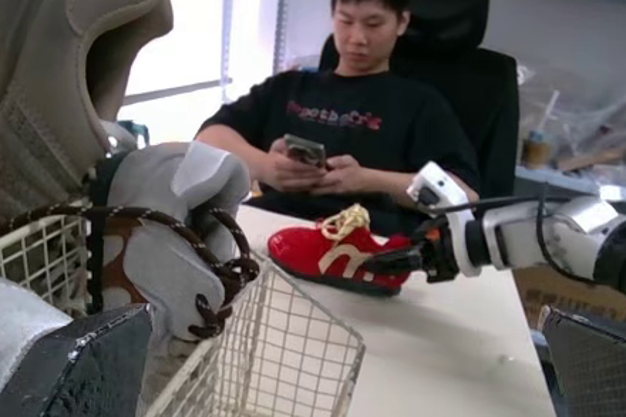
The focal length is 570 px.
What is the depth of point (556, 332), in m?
0.098
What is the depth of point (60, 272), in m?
0.249
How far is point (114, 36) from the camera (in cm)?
25.0
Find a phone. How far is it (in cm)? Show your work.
Pixel: (305, 151)
Opposite edges: (286, 145), (325, 157)
Span in pixels = √((325 − 286)² + (157 − 145)²) = 41 px
Actual span ≈ 7.7 cm
Distance from the camera = focal length × actual span / span in pixels = 570 × 7.7 / 41 = 107.0 cm
